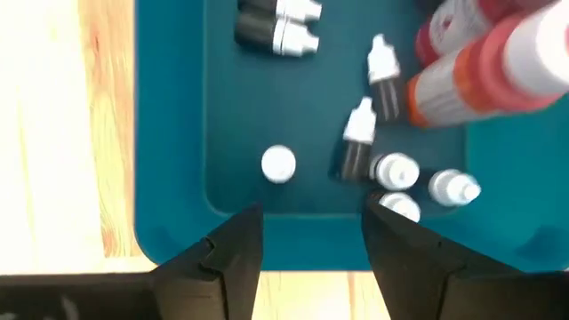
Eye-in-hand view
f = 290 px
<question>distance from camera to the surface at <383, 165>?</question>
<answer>149 millimeters.</answer>
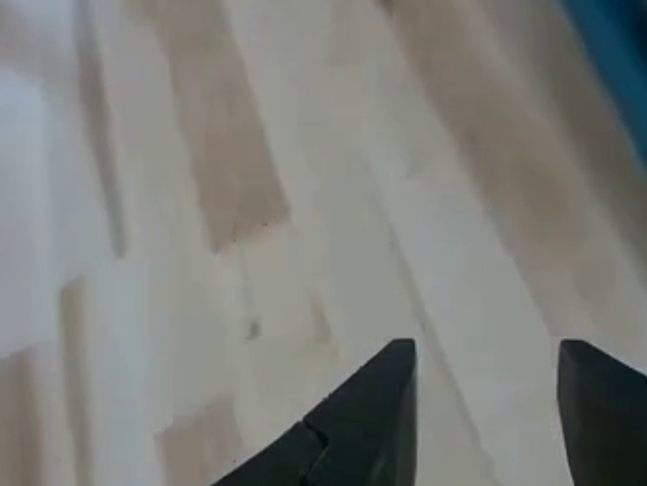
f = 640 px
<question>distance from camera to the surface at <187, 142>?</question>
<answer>381 millimeters.</answer>
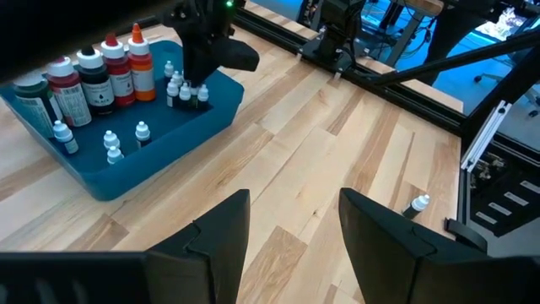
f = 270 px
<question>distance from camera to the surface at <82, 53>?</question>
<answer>343 millimeters.</answer>
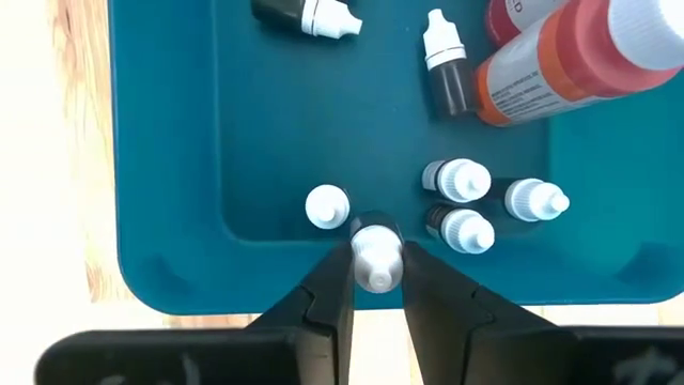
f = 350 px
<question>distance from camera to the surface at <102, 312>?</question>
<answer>177 millimeters.</answer>
